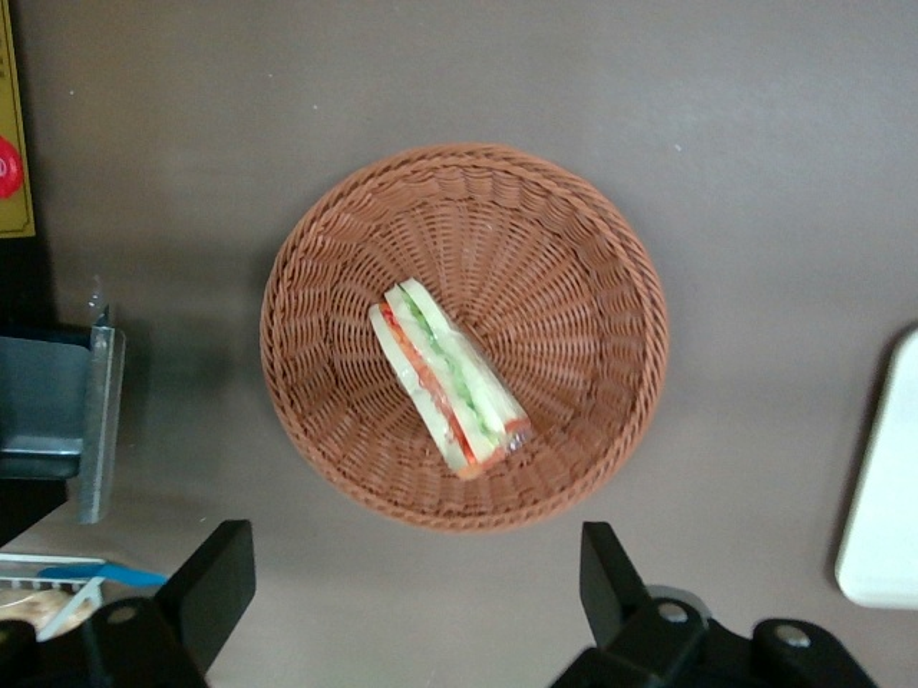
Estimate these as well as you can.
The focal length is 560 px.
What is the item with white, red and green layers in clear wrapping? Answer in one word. Sandwich
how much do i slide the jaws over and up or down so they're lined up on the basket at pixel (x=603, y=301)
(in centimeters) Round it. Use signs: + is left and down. [-12, -5]
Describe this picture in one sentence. A wrapped sandwich lies in a round brown woven basket on a grey surface, with black gripper fingers at the bottom and parts of other objects at the left and right edges.
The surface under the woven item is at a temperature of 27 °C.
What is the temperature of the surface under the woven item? 27 °C
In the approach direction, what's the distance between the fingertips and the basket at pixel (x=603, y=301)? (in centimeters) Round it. 27
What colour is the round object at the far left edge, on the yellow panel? Bright red
